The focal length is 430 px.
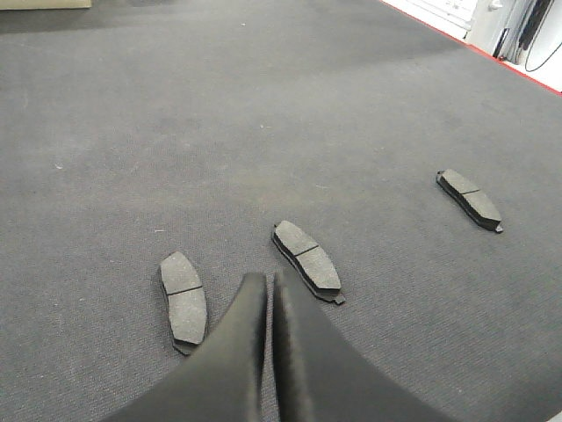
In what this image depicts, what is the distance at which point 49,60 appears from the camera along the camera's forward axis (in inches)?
28.89

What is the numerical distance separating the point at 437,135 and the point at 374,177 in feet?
0.57

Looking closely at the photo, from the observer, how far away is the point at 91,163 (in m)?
0.54

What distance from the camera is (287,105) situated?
70.3cm

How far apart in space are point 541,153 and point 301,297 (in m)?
0.70

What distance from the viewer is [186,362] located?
0.08 m

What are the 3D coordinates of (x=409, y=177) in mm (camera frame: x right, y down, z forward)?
(185, -22, 587)

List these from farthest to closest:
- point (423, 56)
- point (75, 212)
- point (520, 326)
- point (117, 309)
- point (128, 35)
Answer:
point (423, 56), point (128, 35), point (75, 212), point (520, 326), point (117, 309)

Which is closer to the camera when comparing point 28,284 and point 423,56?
point 28,284

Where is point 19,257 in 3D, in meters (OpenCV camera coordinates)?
(-0.242, 0.061, 0.420)

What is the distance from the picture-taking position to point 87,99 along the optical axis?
650mm

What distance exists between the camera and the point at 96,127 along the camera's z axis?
0.60 m

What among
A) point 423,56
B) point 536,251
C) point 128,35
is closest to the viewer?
point 536,251

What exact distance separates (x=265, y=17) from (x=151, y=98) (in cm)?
46.8

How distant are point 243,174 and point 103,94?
0.28 meters

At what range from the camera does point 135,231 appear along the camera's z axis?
18.12 inches

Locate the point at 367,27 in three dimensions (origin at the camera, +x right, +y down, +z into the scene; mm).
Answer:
(226, -393, 1036)

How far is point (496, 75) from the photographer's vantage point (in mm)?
895

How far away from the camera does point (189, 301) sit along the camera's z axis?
0.39 m

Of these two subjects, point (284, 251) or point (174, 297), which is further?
point (284, 251)

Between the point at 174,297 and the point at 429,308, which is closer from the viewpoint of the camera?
the point at 174,297

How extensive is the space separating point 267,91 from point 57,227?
407 millimetres

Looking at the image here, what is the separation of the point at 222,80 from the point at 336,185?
12.24 inches
